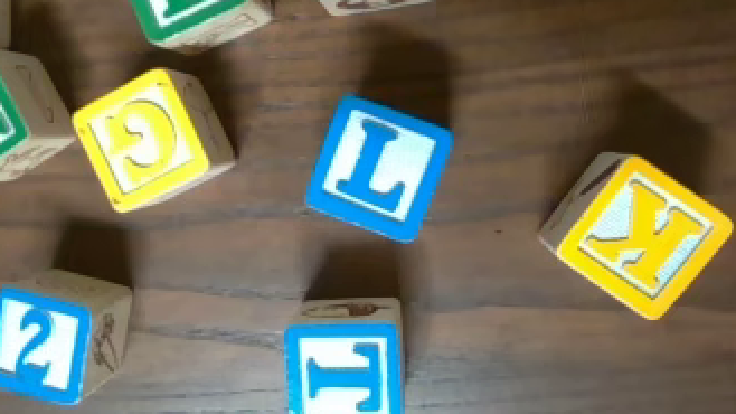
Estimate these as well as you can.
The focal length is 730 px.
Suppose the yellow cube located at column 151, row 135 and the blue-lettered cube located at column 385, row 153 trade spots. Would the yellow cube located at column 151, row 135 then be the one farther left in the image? no
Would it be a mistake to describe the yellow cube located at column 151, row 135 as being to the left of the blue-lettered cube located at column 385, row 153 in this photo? no
